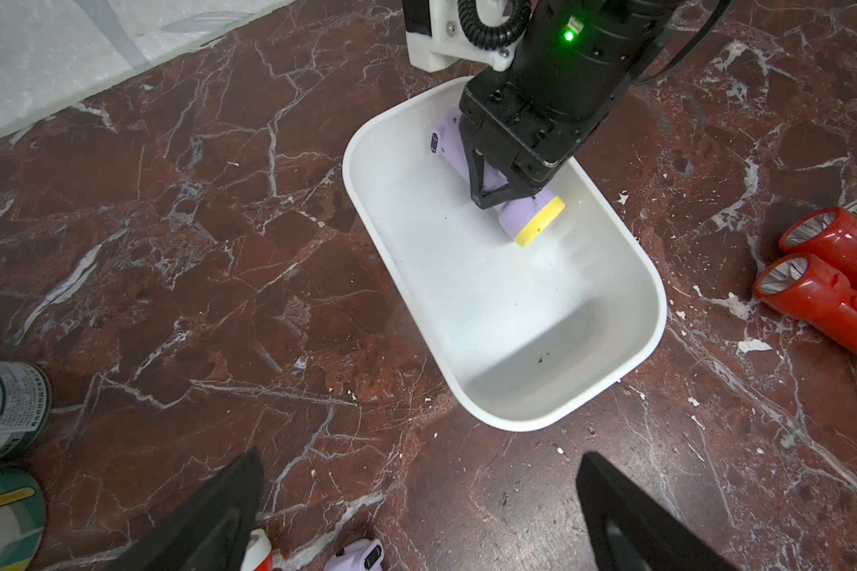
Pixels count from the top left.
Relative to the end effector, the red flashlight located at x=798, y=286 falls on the right.
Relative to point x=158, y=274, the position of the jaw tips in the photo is lower.
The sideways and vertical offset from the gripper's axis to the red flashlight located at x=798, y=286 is 29.4 centimetres right and 2.8 centimetres down.
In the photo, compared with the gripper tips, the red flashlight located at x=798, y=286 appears higher.
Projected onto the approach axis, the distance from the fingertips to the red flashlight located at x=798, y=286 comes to 16.2 centimetres.
